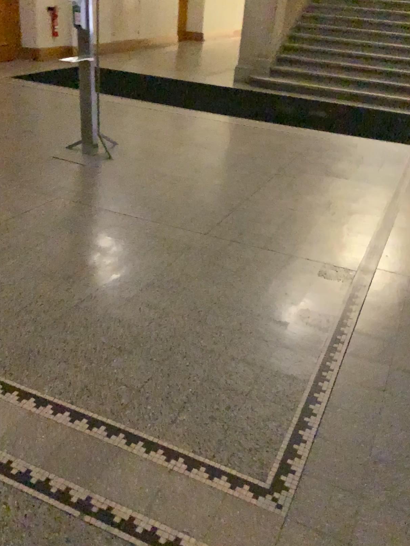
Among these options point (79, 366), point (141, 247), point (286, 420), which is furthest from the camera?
point (141, 247)

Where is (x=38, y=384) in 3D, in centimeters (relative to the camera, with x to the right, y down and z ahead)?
(-67, 45, 215)

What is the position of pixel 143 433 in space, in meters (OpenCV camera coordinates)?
(-0.23, 0.59, 1.97)

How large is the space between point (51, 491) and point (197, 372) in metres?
0.82

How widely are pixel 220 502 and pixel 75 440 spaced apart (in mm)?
563

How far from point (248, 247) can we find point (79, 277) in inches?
44.1

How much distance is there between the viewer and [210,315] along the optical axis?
2727 mm

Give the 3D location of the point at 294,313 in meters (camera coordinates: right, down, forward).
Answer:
(0.46, 0.21, 2.81)

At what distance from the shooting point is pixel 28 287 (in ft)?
9.30

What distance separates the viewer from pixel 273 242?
11.8 feet

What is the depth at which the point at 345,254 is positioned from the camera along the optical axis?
11.5 feet

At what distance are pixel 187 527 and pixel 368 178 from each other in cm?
406

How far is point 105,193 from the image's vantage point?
4.15 metres

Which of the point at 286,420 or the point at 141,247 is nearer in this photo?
the point at 286,420

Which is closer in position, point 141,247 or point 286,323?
point 286,323

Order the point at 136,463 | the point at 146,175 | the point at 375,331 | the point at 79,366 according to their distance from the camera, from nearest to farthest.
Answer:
1. the point at 136,463
2. the point at 79,366
3. the point at 375,331
4. the point at 146,175

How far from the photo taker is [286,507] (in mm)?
1732

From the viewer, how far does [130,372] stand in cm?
228

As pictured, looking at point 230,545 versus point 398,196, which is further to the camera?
point 398,196

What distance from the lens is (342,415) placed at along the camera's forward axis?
2.15 m

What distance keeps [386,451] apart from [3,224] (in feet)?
8.84

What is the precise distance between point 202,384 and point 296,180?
294 centimetres

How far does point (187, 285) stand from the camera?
9.82 feet
